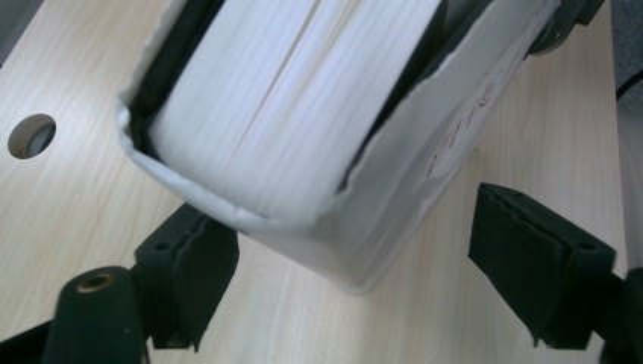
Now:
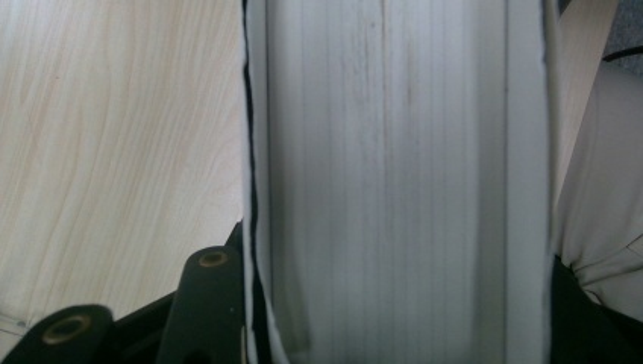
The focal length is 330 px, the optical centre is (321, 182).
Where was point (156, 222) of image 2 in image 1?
hidden
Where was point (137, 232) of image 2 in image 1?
hidden
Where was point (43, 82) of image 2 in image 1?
[113, 169]
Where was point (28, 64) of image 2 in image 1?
[103, 156]
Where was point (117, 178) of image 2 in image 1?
hidden
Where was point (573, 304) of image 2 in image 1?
on the gripper
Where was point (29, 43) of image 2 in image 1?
[107, 140]
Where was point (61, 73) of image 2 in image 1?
[129, 160]
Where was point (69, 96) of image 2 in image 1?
[132, 177]
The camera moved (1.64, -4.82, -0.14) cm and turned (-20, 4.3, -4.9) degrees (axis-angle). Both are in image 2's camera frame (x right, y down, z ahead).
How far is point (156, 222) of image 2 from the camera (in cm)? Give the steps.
In image 1: hidden, so can't triangulate
Depth ~ 25.6 cm
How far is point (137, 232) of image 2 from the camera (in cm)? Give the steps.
In image 1: hidden, so can't triangulate
Depth ~ 25.7 cm
